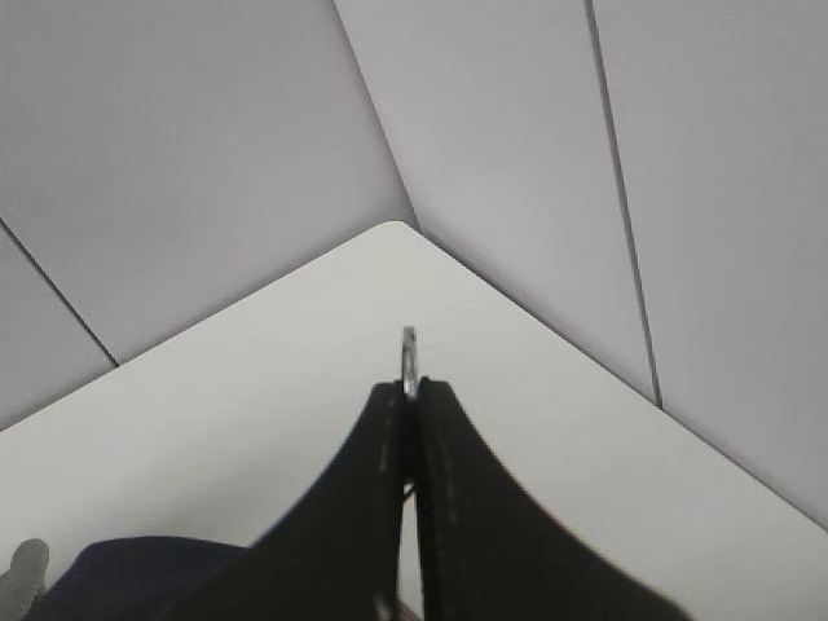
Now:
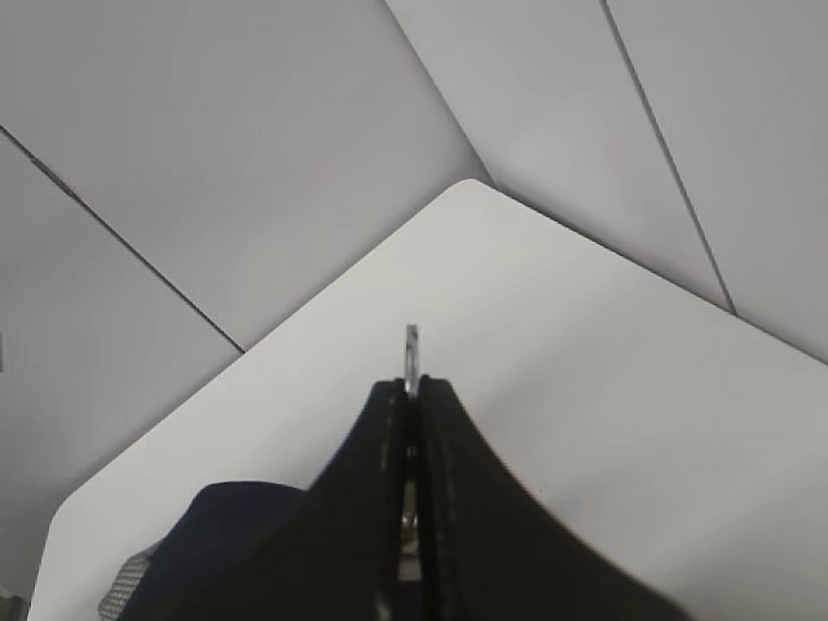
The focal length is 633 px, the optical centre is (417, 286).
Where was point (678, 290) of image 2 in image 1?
[606, 373]
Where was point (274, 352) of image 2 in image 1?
[155, 371]
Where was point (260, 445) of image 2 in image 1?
[123, 478]
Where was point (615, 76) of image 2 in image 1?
[592, 153]
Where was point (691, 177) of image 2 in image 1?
[649, 267]
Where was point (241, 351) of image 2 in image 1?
[115, 363]
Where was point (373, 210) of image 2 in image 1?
[291, 234]
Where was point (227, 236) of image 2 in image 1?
[123, 234]
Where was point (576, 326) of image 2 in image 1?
[499, 394]
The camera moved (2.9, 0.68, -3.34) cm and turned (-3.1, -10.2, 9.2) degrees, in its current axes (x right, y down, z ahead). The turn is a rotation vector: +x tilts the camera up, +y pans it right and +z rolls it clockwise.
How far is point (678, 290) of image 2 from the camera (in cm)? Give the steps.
Match in image 1: (606, 373)
Lens distortion: small
With the camera's turn undone = (606, 373) rotated by (3.1, 10.2, -9.2) degrees = (745, 301)
Shift in x = 745 - 678 = 67 px
Pixels from centre = 745 - 417 = 328 px
Depth = (focal length × move right - pixels from centre × move ahead) / shift = (633 × 2.9 - 328 × (-3.34)) / 67 = (1835.7 - (-1095.52)) / 67 = 2931.22 / 67 = 43.7 cm
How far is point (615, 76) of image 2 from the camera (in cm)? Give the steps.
Match in image 1: (592, 153)
Lens distortion: small
With the camera's turn undone = (592, 153) rotated by (3.1, 10.2, -9.2) degrees = (695, 69)
Shift in x = 695 - 615 = 80 px
Pixels from centre = 695 - 417 = 278 px
Depth = (focal length × move right - pixels from centre × move ahead) / shift = (633 × 2.9 - 278 × (-3.34)) / 80 = (1835.7 - (-928.52)) / 80 = 2764.22 / 80 = 34.6 cm
